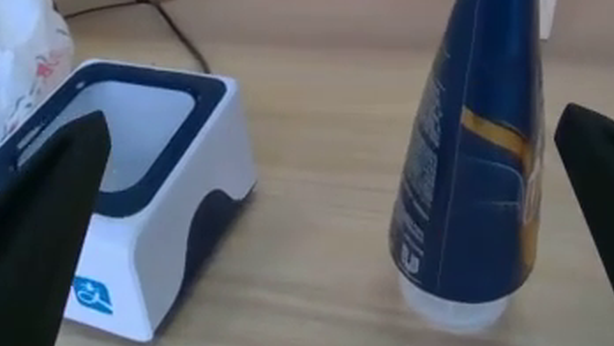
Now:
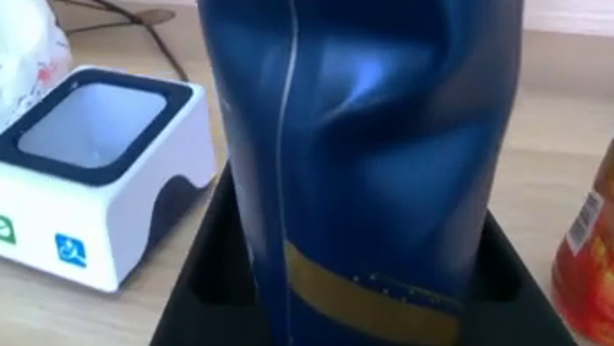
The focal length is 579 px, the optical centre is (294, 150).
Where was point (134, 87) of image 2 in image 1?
[155, 84]
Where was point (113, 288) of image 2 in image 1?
[147, 337]
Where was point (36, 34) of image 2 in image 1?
[31, 22]
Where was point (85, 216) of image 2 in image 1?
[108, 254]
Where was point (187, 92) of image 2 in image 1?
[220, 88]
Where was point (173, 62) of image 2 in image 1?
[190, 47]
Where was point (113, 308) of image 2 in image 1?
out of view
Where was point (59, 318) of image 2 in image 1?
out of view
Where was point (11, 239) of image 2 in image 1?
hidden
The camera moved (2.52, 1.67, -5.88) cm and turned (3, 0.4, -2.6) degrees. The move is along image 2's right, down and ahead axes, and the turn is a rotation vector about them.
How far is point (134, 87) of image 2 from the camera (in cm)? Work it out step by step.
In image 1: (155, 84)
Lens distortion: small
Corrected for the turn = (155, 84) rotated by (-3, -0.4, 2.6) degrees = (154, 108)
Disparity in y = 108 − 87 = 21 px
Pixels from centre = 108 − 150 = -42 px
Depth = (focal length × move down − pixels from centre × move ahead) ÷ disparity = (579 × 1.67 − (-42) × (-5.88)) ÷ 21 = (966.93 − 246.96) ÷ 21 = 719.97 ÷ 21 = 34.3 cm
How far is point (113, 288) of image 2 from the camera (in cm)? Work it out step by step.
In image 1: (147, 337)
Lens distortion: small
Corrected for the turn = (147, 337) rotated by (-3, -0.4, 2.6) degrees = (131, 364)
Disparity in y = 364 − 288 = 76 px
Pixels from centre = 364 − 150 = 214 px
Depth = (focal length × move down − pixels from centre × move ahead) ÷ disparity = (579 × 1.67 − 214 × (-5.88)) ÷ 76 = (966.93 − (-1258.32)) ÷ 76 = 2225.25 ÷ 76 = 29.3 cm
